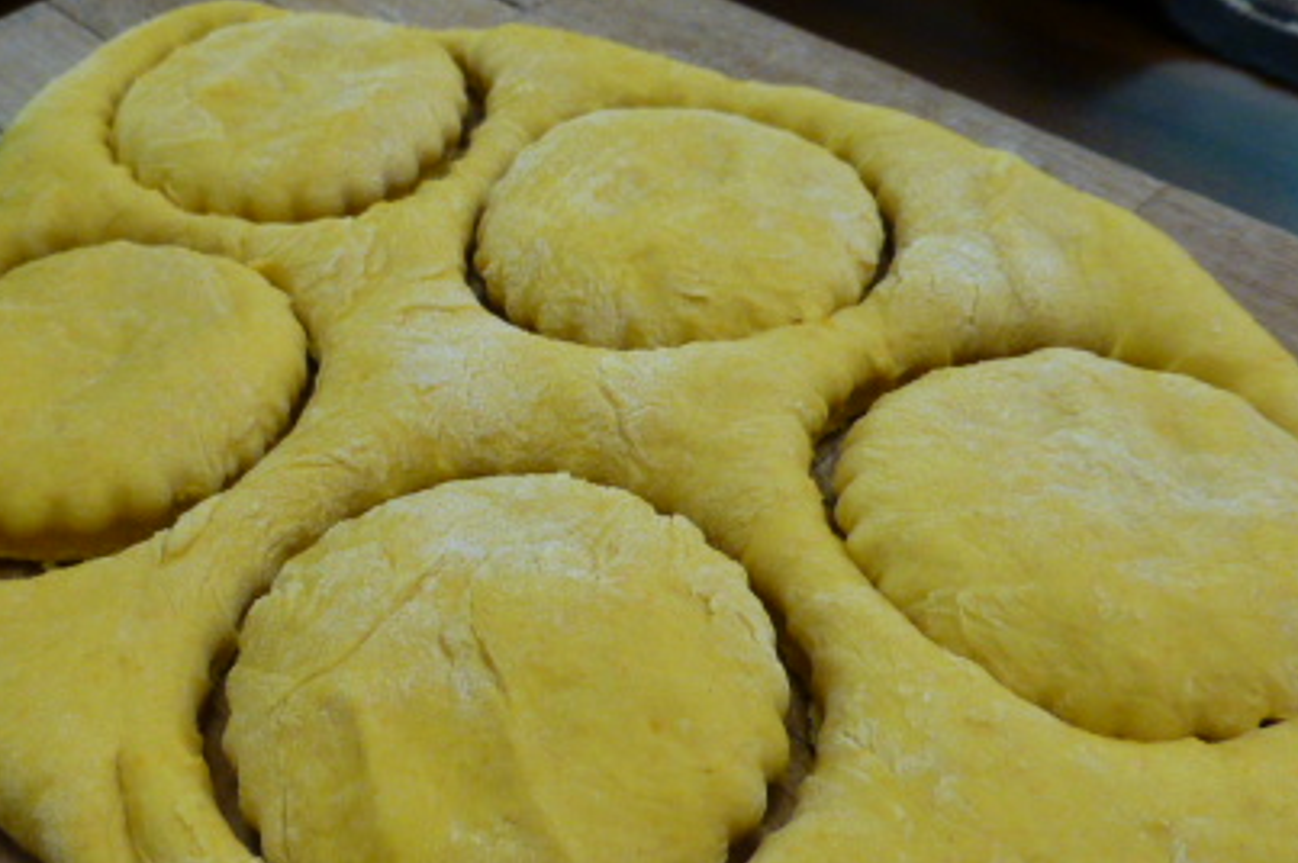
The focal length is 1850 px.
[request] Depth reading at the round scone shape at (504,710)?
[reply] 23.2 centimetres
